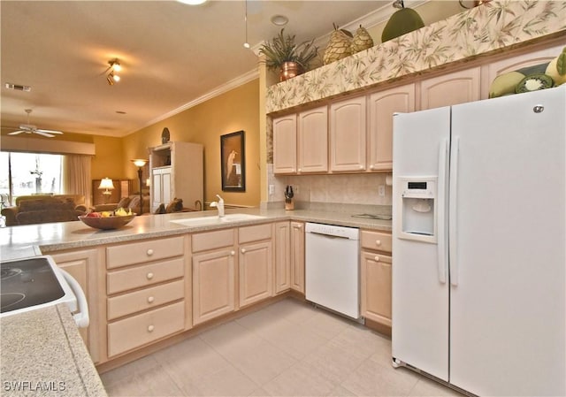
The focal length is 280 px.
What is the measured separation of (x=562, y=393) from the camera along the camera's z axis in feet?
4.19

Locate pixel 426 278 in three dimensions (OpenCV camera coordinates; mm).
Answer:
(868, 486, 1674)

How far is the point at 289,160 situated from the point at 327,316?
1.67 m

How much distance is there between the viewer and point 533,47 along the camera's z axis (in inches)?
67.1

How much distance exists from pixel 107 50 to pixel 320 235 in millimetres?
3352

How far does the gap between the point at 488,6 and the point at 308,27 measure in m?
1.64

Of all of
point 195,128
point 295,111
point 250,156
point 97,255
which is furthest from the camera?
point 195,128

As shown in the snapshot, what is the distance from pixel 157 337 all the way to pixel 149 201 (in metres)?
4.87

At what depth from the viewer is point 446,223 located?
1577mm

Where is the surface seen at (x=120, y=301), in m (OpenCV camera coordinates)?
(-1.03, 0.65, 1.77)

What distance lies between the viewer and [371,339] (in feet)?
7.11

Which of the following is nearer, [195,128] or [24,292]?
[24,292]

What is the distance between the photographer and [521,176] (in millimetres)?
1369

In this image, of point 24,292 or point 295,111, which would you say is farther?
point 295,111

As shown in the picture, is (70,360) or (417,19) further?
(417,19)

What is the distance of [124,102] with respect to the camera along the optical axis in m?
5.38

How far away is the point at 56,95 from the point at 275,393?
602 centimetres

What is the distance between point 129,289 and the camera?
1803 mm

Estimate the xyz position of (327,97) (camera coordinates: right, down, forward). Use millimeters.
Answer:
(437, -986, 2709)

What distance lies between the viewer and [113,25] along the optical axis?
2.81 meters

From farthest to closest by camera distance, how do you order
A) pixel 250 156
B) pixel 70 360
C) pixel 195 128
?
pixel 195 128 → pixel 250 156 → pixel 70 360

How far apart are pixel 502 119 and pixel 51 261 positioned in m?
2.17

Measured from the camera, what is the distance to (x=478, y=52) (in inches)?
71.7
